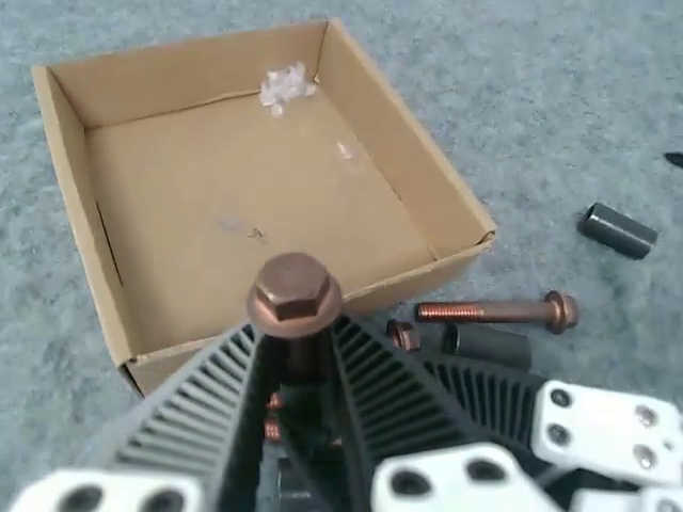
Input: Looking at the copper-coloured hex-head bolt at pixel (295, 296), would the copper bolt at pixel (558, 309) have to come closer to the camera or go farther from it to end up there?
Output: closer
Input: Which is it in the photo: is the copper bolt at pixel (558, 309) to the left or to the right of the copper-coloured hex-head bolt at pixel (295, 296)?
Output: right
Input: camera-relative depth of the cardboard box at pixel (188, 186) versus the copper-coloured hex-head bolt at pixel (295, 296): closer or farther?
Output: farther
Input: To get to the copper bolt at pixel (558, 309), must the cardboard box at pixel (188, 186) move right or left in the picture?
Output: right
